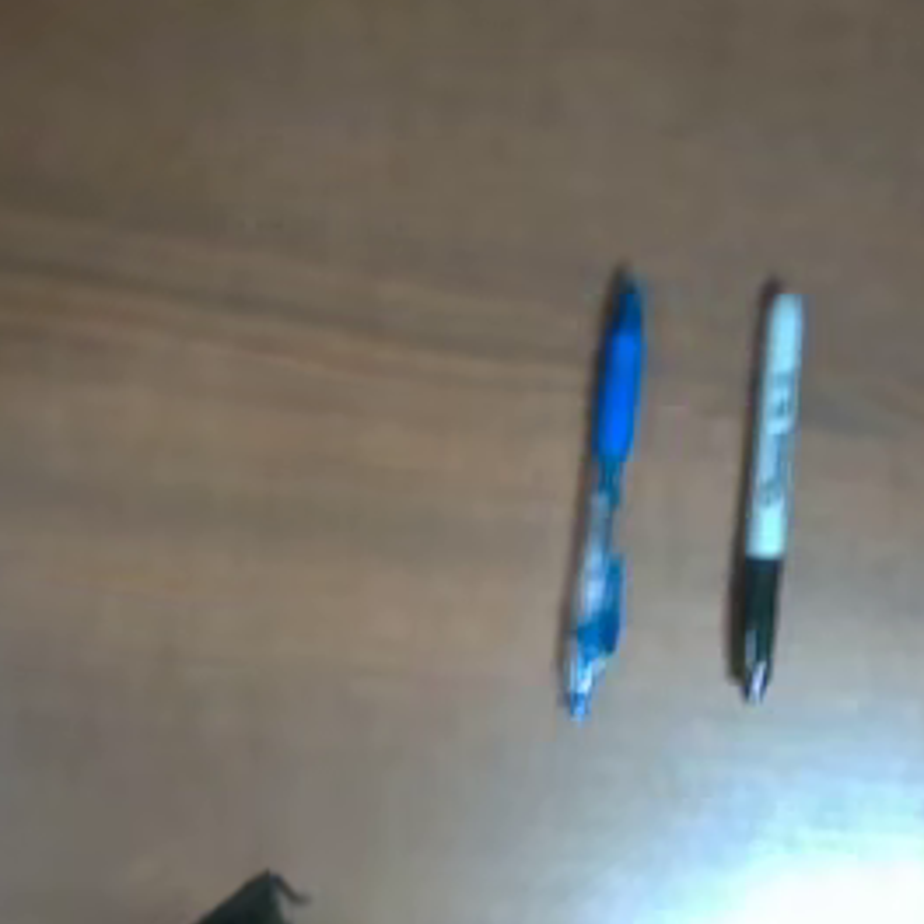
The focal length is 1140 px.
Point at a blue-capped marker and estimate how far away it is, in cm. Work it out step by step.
Pixel: (600, 589)
Edge pixels: (586, 713), (623, 274)
Span in the image = √((623 - 586)² + (713 - 274)²) = 441 px
Real span ≈ 14.7 cm
Distance from the camera = focal length × real span / span in the image = 1140 × 14.7 / 441 = 38.0 cm
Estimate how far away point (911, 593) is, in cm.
40.4
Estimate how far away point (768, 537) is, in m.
0.381
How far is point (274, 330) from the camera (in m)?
0.353
